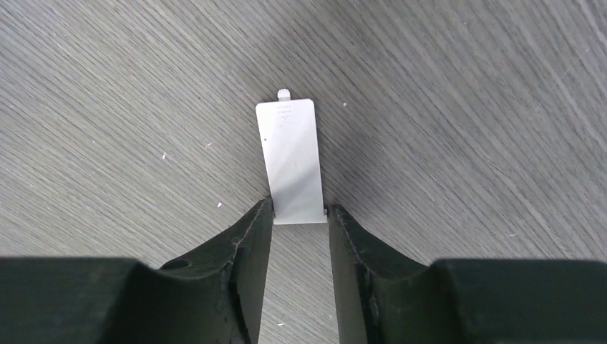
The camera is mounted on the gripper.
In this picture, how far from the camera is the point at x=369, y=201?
That's 6 inches.
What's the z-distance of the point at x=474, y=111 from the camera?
5 inches or so.
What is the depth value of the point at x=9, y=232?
I'd say 7 inches.
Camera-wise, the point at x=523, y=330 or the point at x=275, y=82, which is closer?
The closer one is the point at x=523, y=330.
